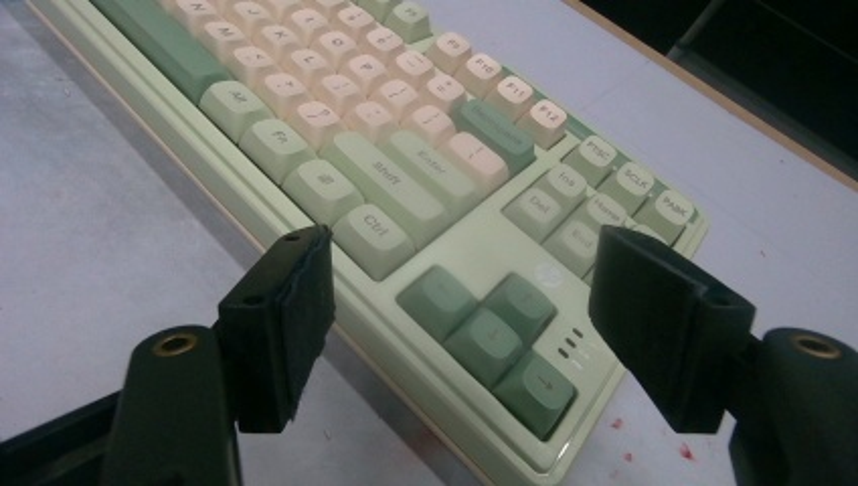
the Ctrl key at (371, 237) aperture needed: 2 cm
